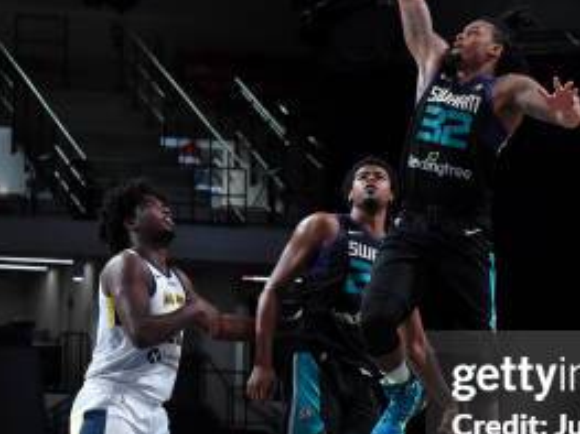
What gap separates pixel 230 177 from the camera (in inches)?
978

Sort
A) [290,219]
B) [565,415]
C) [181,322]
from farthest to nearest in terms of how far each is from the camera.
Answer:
1. [290,219]
2. [565,415]
3. [181,322]

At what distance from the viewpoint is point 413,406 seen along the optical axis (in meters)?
8.96

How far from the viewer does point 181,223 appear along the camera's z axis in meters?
24.1

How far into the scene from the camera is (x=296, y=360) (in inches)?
352

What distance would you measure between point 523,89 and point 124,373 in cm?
202

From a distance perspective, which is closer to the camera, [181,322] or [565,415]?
[181,322]

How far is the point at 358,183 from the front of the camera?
9126 mm

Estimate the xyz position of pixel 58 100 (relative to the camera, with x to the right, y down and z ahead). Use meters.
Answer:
(-2.89, -1.46, 26.28)

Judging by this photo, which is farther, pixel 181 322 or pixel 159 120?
pixel 159 120

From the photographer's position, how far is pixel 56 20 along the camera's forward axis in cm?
2745

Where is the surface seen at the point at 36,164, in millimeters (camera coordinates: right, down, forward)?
(-2983, -622, 24720)

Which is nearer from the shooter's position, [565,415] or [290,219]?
[565,415]

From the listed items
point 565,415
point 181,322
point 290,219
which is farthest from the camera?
point 290,219

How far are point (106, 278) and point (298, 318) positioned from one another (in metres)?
0.94

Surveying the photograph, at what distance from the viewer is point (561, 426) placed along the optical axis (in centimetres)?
2033

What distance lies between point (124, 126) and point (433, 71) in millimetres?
17898

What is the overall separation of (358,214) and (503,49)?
3.45 ft

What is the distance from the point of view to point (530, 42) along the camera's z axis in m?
20.1

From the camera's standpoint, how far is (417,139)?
8401 mm

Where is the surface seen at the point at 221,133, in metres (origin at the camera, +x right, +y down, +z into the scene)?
(-0.84, -1.02, 25.66)

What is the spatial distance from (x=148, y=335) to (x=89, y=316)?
56.9 ft

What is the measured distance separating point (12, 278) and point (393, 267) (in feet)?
63.7
